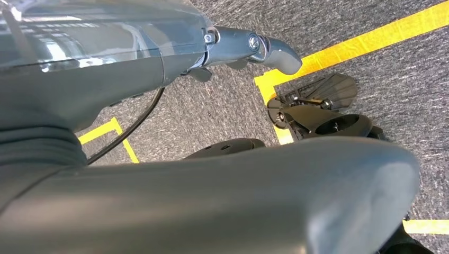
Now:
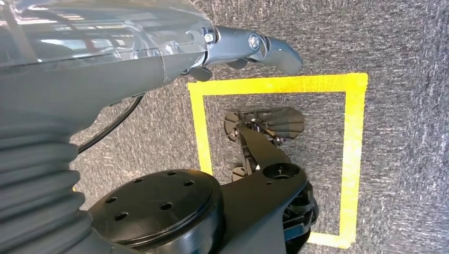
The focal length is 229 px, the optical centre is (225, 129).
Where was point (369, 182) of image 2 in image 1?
out of view
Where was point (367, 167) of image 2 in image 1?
out of view
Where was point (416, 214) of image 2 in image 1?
out of view
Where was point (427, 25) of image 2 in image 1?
out of view
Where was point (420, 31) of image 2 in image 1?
out of view
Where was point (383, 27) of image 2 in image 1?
out of view
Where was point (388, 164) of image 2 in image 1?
out of view
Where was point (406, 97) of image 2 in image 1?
out of view
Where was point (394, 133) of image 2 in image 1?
out of view
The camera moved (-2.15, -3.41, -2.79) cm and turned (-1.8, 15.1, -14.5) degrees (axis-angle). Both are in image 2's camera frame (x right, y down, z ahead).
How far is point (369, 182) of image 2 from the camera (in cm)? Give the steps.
Same point in image 1: out of view, so can't triangulate
Estimated depth ≈ 65.5 cm
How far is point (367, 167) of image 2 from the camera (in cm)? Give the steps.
Same point in image 1: out of view, so can't triangulate
Estimated depth ≈ 64.1 cm
